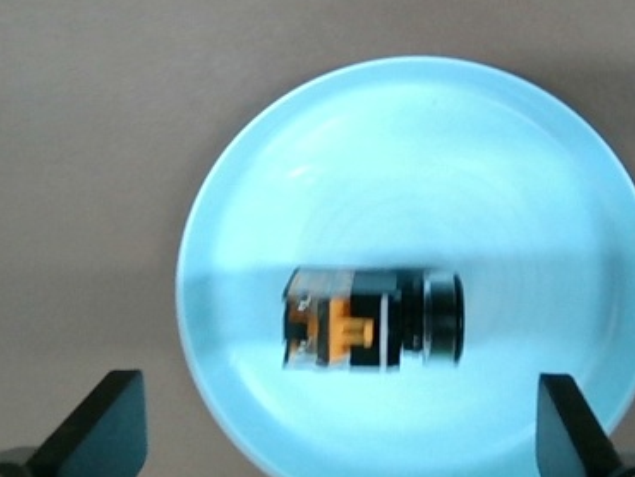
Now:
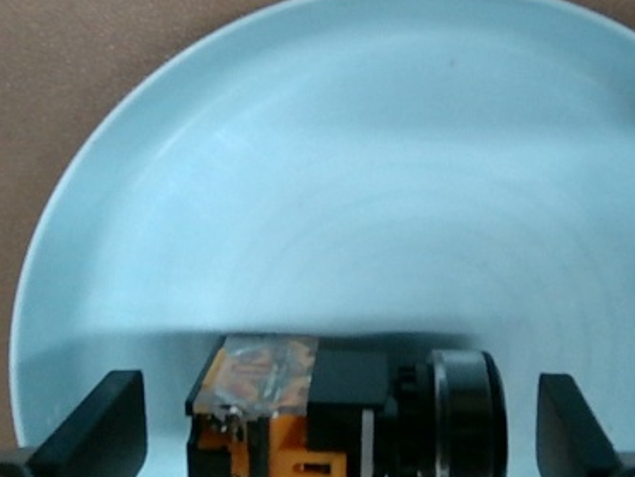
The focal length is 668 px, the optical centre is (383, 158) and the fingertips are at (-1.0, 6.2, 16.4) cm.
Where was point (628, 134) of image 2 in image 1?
[542, 146]
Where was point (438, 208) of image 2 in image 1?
[427, 189]
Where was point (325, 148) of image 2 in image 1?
[357, 154]
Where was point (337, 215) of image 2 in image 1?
[365, 194]
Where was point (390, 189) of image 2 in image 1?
[397, 178]
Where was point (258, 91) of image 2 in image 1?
[319, 121]
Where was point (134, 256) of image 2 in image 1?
[246, 220]
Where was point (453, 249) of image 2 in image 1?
[436, 213]
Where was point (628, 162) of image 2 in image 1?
[543, 162]
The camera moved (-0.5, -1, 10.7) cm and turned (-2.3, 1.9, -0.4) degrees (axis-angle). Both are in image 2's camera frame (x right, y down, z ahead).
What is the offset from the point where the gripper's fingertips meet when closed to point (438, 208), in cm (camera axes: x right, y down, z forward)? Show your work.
Match in image 1: (427, 189)
Lens distortion: small
Without the rotation = (427, 189) rotated by (2.3, -1.9, 0.4) degrees = (405, 162)
Shift in y = 162 - 208 = -46 px
Pixels from centre = 162 - 158 = 4 px
Depth = (focal length * move down - pixels from centre * move ahead) / shift = (668 * (-1) - 4 * 10.7) / (-46) = (-668 - 42.8) / (-46) = -710.8 / (-46) = 15.5 cm
Right of the camera = (x - centre x) * depth / focal length = (438 - 383) * 15.5 / 668 = 1.3 cm
Down from the camera = (y - centre y) * depth / focal length = (208 - 158) * 15.5 / 668 = 1.2 cm
Offset = (right, down, depth) - fingertips = (1.3, 1.2, 15.5) - (-1.0, 6.2, 16.4) = (2.3, -5.0, -0.9) cm
Between the fingers? no
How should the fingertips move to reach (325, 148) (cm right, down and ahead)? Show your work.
Match in image 1: (357, 154)
Lens distortion: small
Without the rotation = (357, 154) rotated by (2.3, -1.9, 0.4) degrees = (335, 127)
Shift in y = 127 - 148 = -21 px
Pixels from centre = 127 - 158 = -31 px
Depth = (focal length * move down - pixels from centre * move ahead) / shift = (668 * (-1) - (-31) * 10.7) / (-21) = (-668 - (-331.7)) / (-21) = -336.3 / (-21) = 16.0 cm
Right of the camera = (x - centre x) * depth / focal length = (325 - 383) * 16.0 / 668 = -1.4 cm
Down from the camera = (y - centre y) * depth / focal length = (148 - 158) * 16.0 / 668 = -0.2 cm
Offset = (right, down, depth) - fingertips = (-1.4, -0.2, 16.0) - (-1.0, 6.2, 16.4) = (-0.4, -6.4, -0.4) cm
Between the fingers? no
